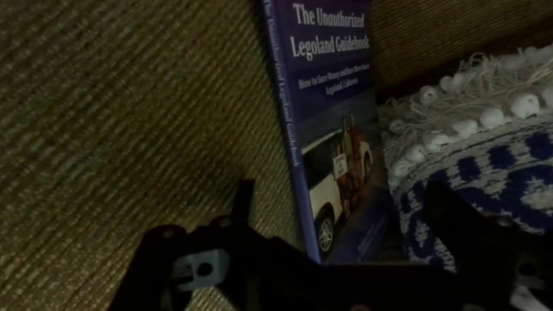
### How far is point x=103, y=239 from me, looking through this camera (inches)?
4.7 in

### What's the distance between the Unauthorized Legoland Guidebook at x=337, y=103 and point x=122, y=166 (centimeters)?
14.2 cm

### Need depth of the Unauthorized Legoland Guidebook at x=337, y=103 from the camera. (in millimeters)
215 mm

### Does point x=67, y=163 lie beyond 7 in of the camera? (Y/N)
N

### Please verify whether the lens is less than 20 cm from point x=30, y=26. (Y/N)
Y

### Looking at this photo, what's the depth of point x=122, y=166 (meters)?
0.122 m

